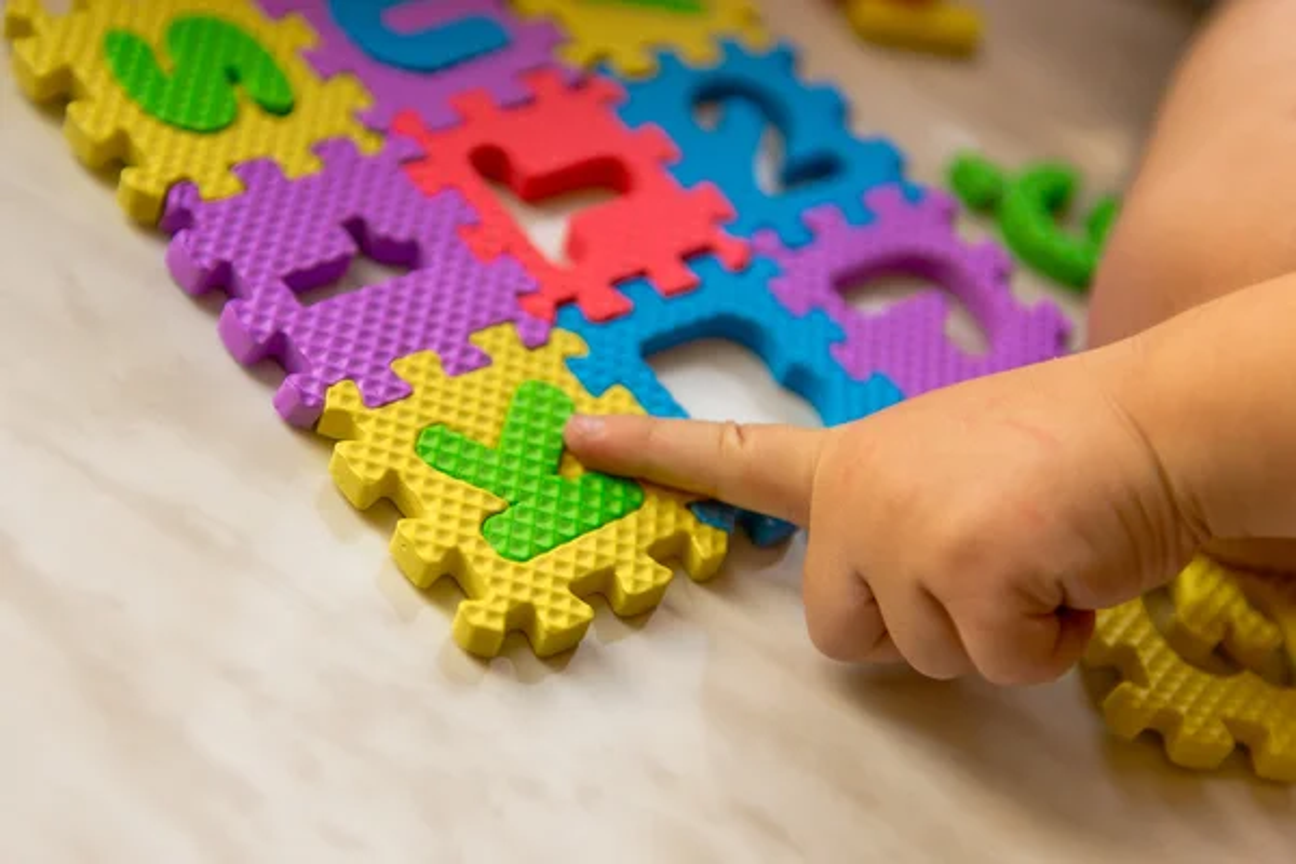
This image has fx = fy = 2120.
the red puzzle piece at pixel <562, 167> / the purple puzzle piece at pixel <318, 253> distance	6.1 cm.
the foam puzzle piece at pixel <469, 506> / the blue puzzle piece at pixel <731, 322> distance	7.7 cm.
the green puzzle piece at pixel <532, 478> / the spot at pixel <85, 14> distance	13.1 cm.
